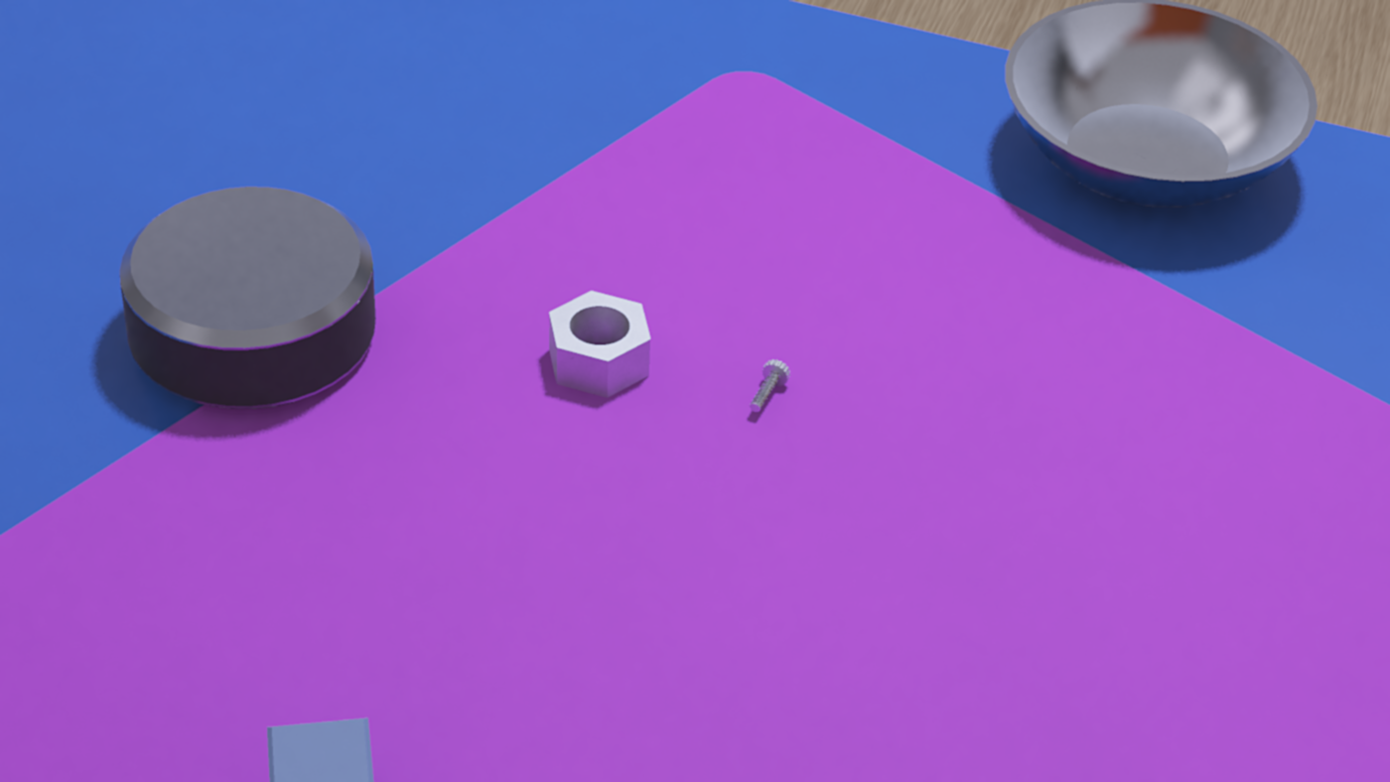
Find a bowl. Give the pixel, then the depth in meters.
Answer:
(1159, 100), 1.050 meters

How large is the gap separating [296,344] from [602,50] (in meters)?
0.238

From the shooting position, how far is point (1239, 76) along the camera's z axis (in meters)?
1.040

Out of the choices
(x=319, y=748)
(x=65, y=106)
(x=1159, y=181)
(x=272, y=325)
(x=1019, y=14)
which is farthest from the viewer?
(x=1019, y=14)

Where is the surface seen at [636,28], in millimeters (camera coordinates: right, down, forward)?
(-23, -146, 1083)

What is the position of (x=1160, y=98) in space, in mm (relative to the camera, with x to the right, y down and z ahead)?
(182, -114, 1051)

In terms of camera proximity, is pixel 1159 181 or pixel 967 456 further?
pixel 1159 181

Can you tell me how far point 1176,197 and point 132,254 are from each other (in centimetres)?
37.1

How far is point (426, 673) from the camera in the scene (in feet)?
2.694

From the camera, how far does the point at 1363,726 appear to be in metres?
0.820

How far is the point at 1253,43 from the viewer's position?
1.036 meters

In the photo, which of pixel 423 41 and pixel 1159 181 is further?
pixel 423 41

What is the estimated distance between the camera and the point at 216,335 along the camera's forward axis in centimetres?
88.2

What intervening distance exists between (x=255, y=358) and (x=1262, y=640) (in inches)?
13.28

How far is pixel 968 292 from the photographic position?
0.967 meters

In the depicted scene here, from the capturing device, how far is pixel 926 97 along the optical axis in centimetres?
105.5

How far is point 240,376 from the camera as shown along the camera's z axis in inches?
35.06

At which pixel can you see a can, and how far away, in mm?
(248, 297), 895 mm

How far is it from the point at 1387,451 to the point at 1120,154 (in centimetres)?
17.4
